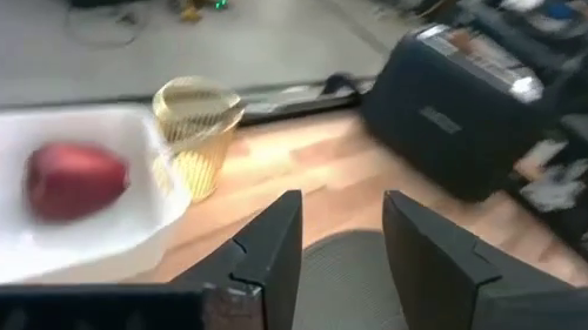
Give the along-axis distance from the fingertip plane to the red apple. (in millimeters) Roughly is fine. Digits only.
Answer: 180
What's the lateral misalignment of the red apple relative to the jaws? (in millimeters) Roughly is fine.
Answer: left 198
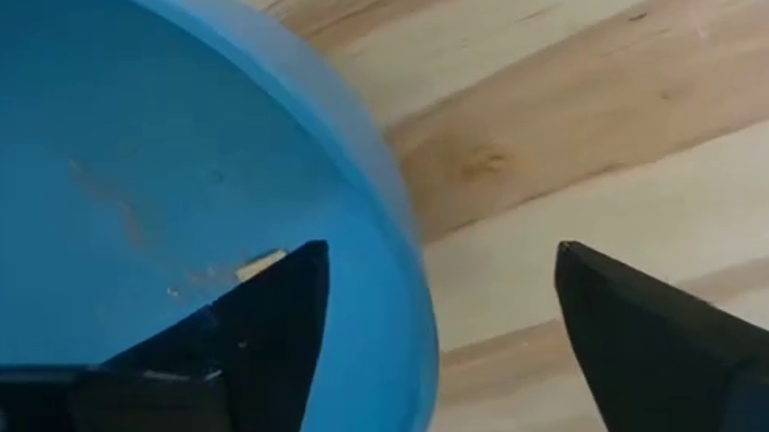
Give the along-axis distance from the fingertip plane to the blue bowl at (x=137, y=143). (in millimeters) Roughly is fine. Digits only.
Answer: 48
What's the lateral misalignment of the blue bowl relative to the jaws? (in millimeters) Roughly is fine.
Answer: left 88
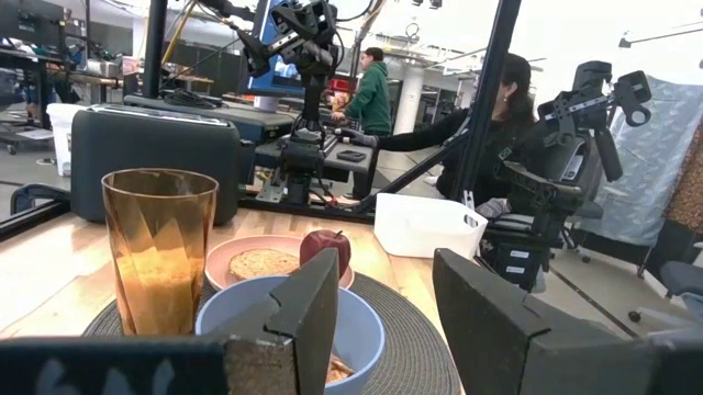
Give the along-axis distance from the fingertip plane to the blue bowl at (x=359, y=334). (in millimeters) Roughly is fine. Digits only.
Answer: 169
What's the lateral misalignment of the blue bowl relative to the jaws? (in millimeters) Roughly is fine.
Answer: left 6
